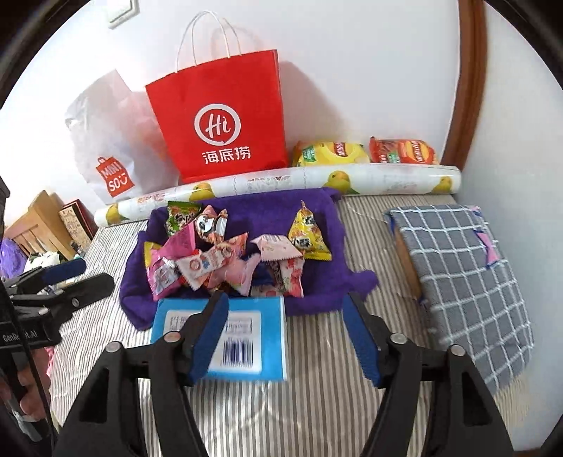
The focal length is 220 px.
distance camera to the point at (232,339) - 193 mm
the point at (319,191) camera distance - 360 mm
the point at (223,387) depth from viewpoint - 208 mm
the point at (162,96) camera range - 264 mm
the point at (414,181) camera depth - 362 mm
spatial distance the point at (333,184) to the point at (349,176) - 34 mm
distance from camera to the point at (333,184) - 362 mm
